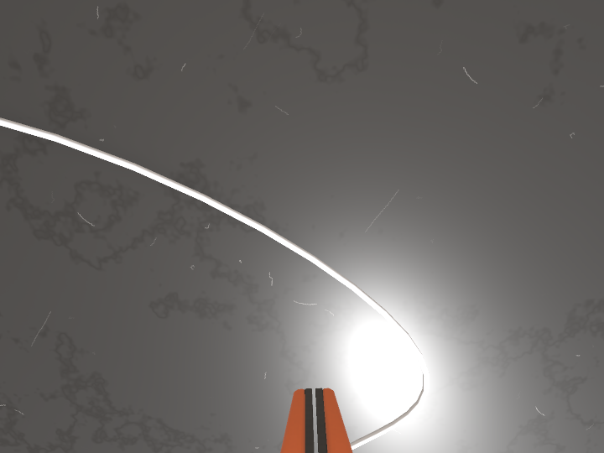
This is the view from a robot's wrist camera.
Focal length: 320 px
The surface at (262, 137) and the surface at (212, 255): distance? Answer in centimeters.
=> I'd say 7.4cm.
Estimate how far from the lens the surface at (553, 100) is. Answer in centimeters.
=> Estimated at 16.7cm.
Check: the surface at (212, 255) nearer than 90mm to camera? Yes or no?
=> No
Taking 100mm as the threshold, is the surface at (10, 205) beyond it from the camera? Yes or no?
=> Yes
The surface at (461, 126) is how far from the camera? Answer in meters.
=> Around 0.170m.
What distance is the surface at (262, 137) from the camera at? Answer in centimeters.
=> About 17.1cm.
